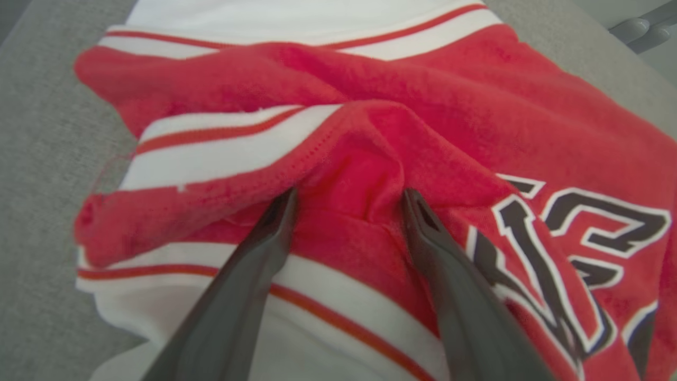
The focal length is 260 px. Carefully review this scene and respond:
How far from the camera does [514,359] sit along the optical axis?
0.051 metres

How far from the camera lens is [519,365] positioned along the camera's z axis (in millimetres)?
50

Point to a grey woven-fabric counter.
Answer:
(42, 159)

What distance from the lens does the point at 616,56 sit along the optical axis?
0.427 feet

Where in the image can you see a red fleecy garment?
(402, 89)
